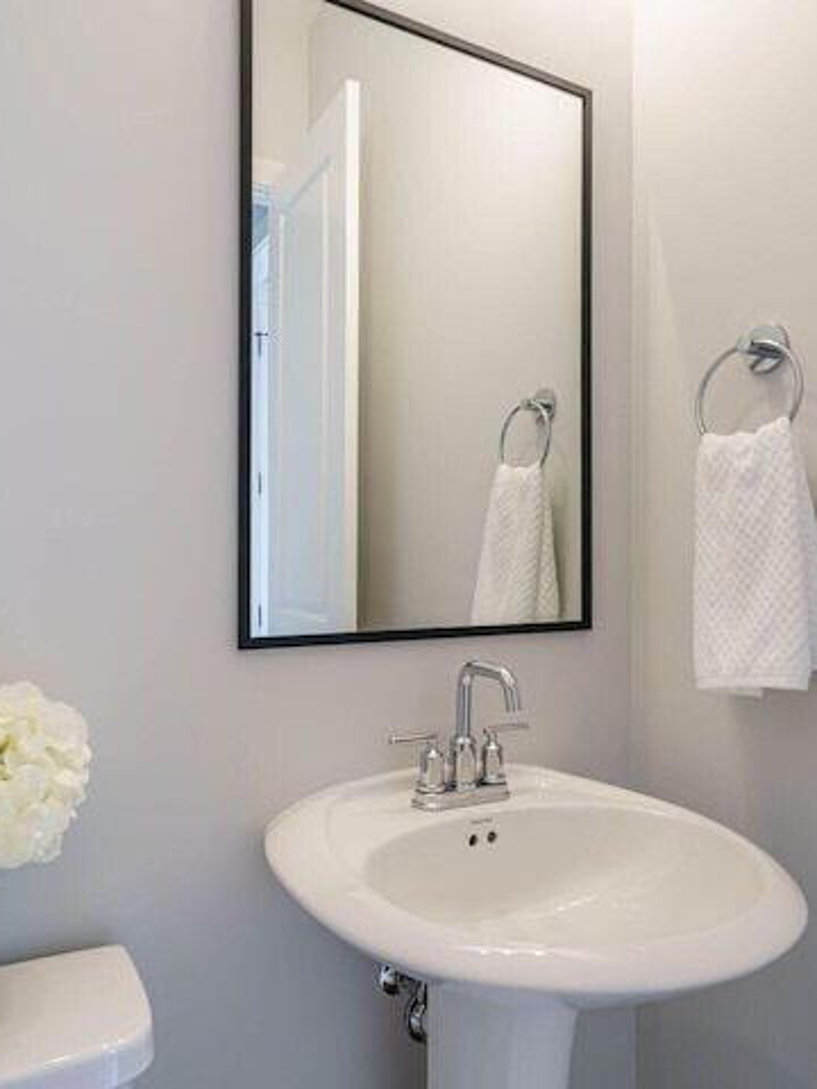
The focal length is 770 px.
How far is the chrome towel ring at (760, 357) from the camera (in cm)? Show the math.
Opposite edges: (780, 325), (701, 438)
True size ≈ 20.6 cm
Size in pixels = √((780 - 701)² + (438 - 325)²) = 138 px
Distance from the camera = focal length × true size / size in pixels = 770 × 20.6 / 138 = 114.9 cm
